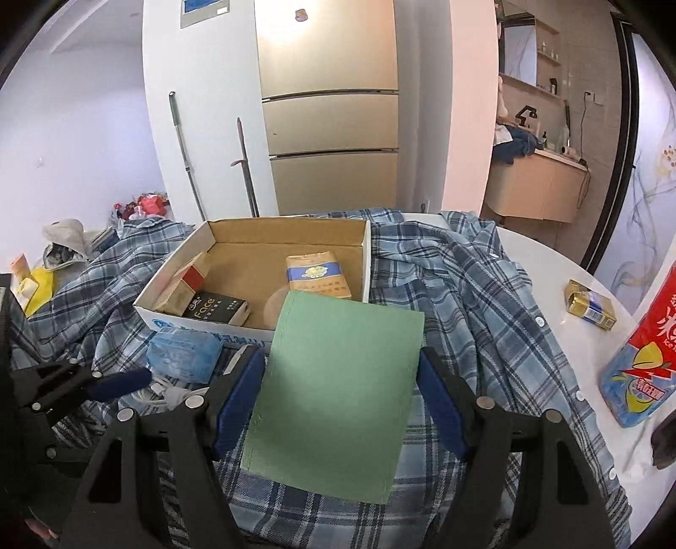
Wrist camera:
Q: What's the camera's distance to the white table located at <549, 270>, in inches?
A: It's 11.8 in away.
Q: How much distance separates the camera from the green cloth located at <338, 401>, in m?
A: It's 0.104 m away.
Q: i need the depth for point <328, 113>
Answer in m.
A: The depth is 0.827 m.
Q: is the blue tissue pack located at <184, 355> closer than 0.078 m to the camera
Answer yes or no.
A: No.
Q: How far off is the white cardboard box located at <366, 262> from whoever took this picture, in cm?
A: 25.3 cm, roughly.
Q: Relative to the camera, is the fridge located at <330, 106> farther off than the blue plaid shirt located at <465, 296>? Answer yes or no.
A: Yes.
